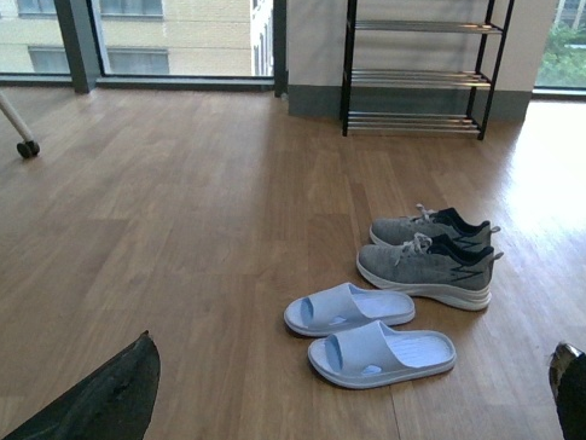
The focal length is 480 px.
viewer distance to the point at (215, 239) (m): 1.041
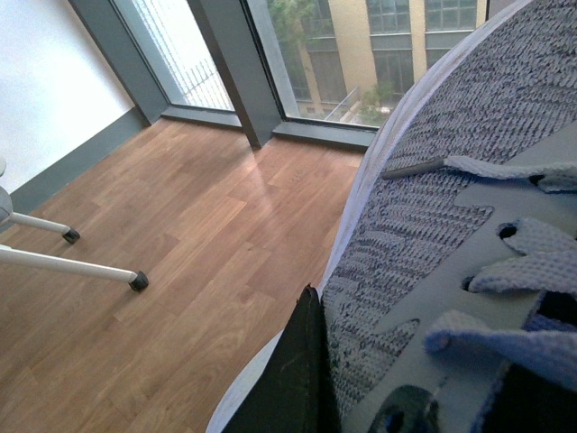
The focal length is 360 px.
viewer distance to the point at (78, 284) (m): 1.159
